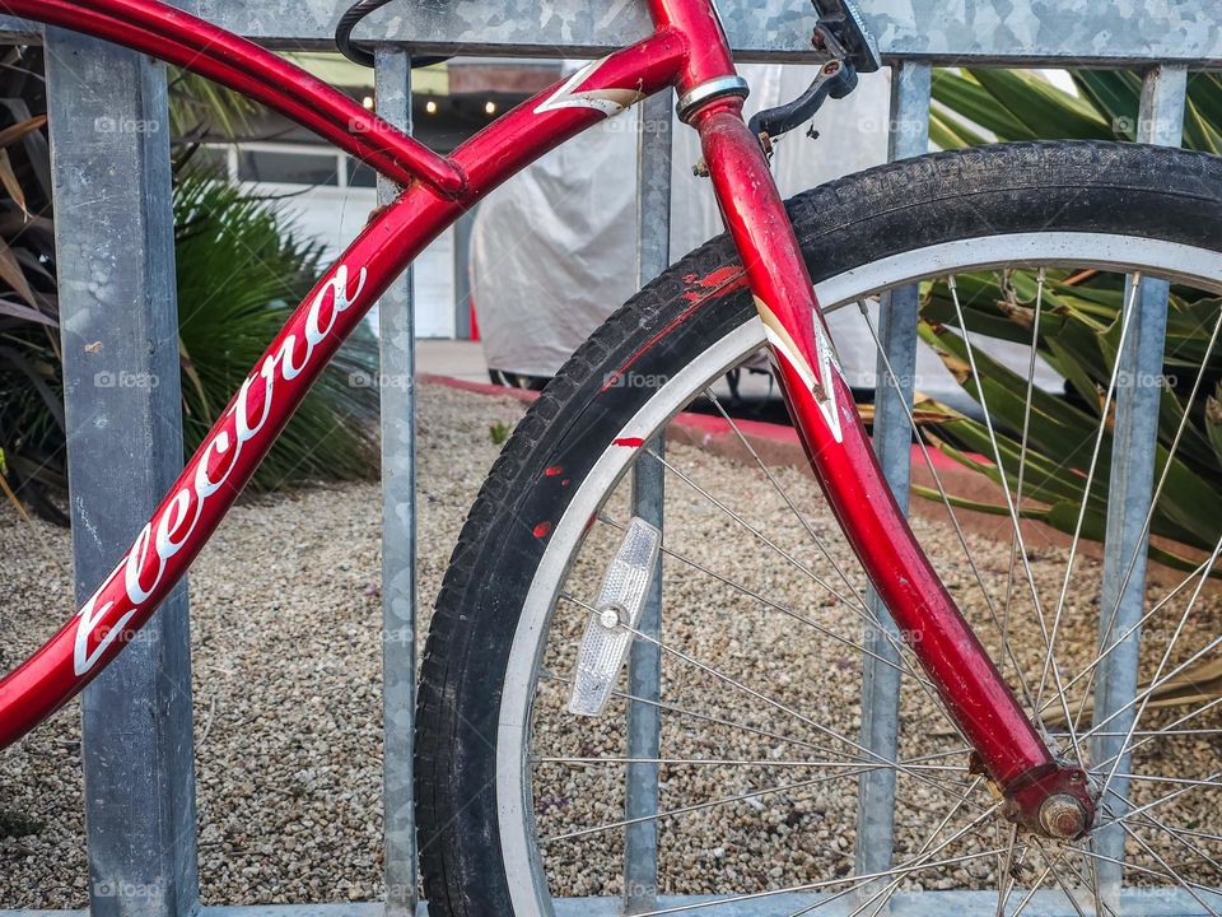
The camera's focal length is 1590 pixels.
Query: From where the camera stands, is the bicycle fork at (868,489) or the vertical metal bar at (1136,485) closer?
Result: bicycle fork
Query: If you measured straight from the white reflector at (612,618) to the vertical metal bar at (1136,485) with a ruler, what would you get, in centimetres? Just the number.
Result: 34.4
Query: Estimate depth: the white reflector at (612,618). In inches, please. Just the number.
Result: 31.4
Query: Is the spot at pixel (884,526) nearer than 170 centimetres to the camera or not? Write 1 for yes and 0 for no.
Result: 1
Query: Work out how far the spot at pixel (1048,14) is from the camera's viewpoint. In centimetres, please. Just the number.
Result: 88.6
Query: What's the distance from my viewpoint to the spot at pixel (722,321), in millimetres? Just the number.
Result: 779
